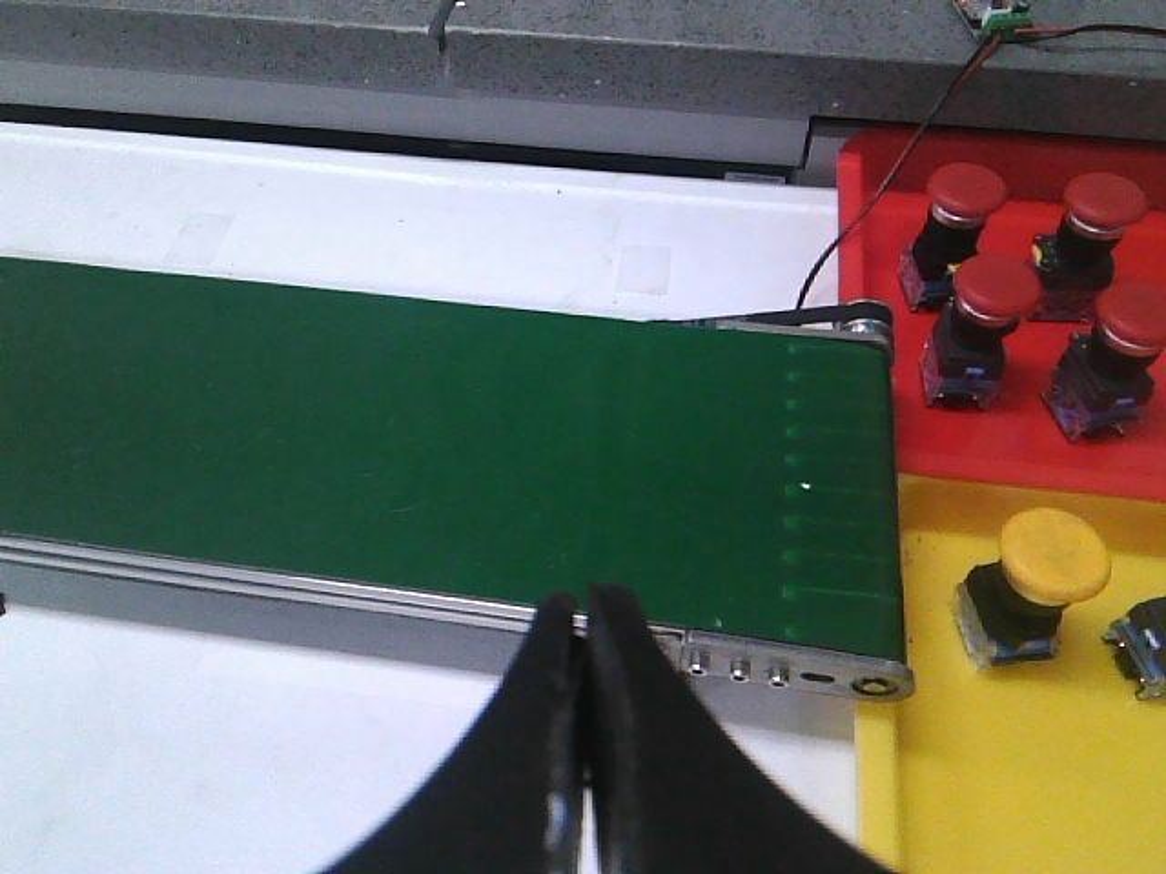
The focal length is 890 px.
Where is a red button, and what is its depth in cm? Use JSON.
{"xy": [966, 190], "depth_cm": 44.7}
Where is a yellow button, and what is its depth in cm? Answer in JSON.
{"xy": [1053, 556], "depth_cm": 32.6}
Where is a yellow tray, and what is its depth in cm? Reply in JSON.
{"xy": [1026, 769], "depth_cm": 35.4}
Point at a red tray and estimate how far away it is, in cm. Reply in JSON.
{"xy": [1013, 445], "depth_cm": 44.5}
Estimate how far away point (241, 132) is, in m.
0.622
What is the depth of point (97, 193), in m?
0.591
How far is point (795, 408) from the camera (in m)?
0.380
